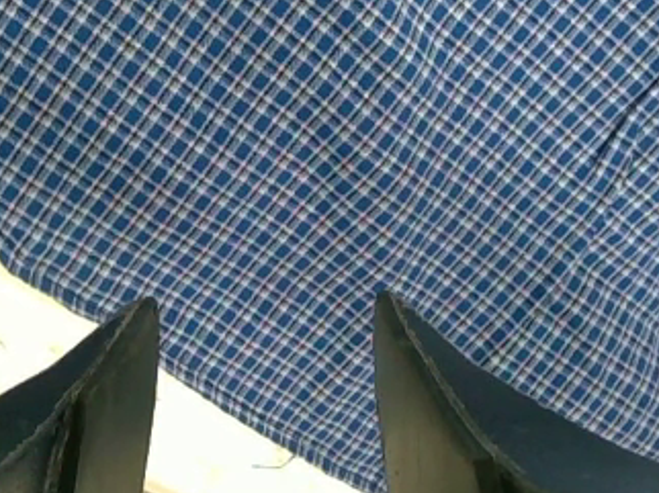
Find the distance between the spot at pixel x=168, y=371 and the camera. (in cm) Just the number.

24.1

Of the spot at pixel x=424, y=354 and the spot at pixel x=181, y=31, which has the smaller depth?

spot at pixel x=424, y=354

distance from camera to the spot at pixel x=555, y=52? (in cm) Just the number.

22.4

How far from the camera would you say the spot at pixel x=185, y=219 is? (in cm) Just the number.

22.1

